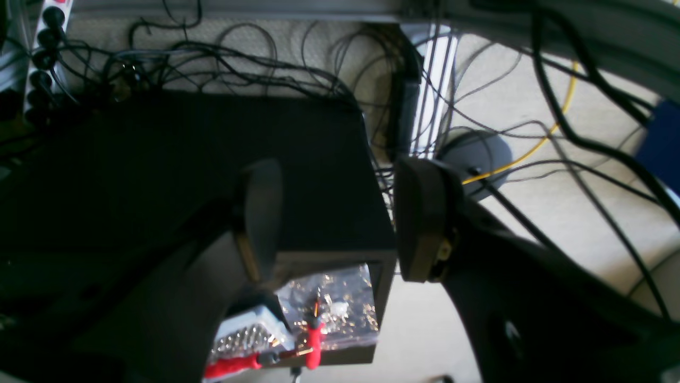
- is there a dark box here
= yes
